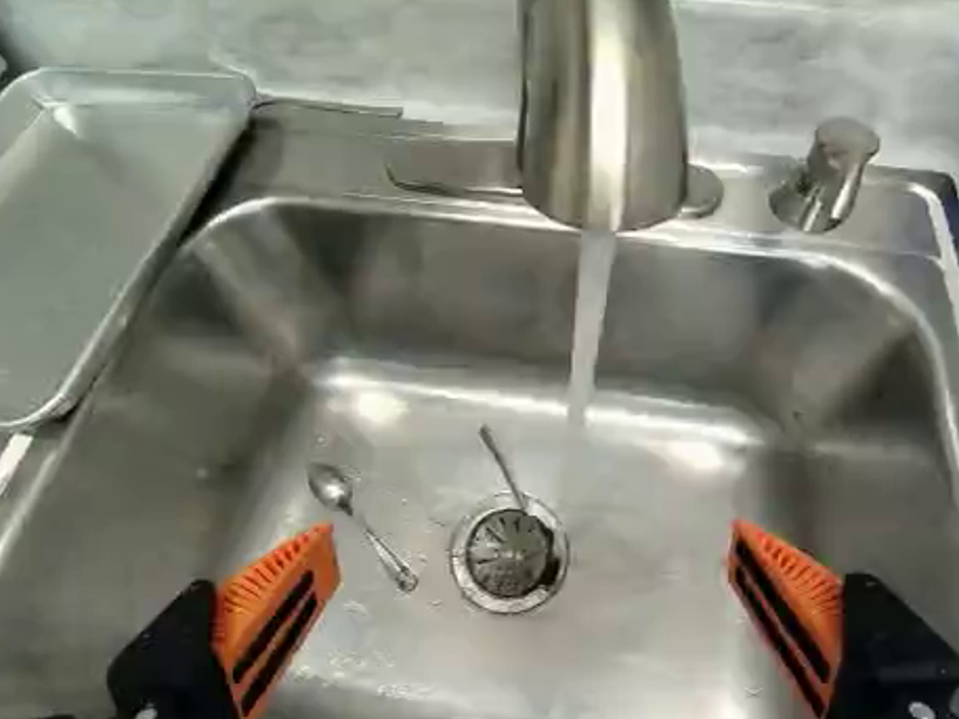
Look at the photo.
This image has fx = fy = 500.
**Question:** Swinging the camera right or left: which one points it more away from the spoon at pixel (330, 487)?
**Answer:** right

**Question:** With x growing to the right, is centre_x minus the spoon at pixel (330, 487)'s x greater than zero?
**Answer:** yes

